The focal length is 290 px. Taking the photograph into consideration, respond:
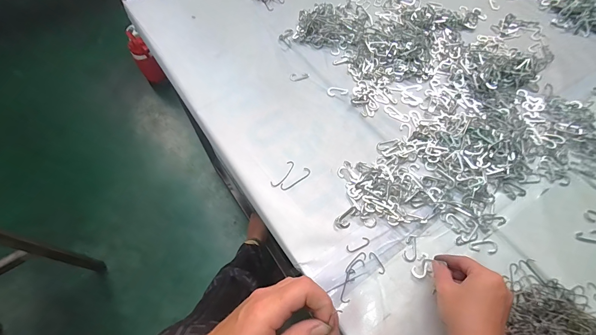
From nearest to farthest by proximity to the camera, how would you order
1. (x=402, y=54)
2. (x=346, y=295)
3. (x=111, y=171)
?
1. (x=346, y=295)
2. (x=402, y=54)
3. (x=111, y=171)

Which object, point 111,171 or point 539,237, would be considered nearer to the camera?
point 539,237

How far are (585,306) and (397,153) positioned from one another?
29.8 centimetres

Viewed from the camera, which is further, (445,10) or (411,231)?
(445,10)

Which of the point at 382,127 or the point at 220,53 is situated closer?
the point at 382,127

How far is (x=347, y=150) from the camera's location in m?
0.485

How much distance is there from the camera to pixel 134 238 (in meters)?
1.209

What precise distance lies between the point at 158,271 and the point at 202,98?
0.917 m

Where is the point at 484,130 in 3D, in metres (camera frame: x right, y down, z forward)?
(0.307, -0.062, 0.484)

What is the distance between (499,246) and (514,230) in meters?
0.038

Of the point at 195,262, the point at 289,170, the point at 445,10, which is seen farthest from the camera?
the point at 195,262

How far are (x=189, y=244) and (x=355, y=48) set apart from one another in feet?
3.292

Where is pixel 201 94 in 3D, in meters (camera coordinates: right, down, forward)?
(-0.177, -0.134, 0.537)

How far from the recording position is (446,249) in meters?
0.406

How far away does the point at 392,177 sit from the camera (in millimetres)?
444

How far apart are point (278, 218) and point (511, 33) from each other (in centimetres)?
64.2

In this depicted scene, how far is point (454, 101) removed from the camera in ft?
1.749

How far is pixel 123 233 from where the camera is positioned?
1217mm

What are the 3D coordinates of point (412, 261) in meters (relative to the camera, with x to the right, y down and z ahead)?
(0.155, 0.128, 0.398)

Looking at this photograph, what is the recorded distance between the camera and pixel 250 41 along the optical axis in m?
0.623

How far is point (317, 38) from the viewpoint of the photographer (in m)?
0.606

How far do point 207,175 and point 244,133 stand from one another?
968 mm

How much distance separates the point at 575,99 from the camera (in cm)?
53.3
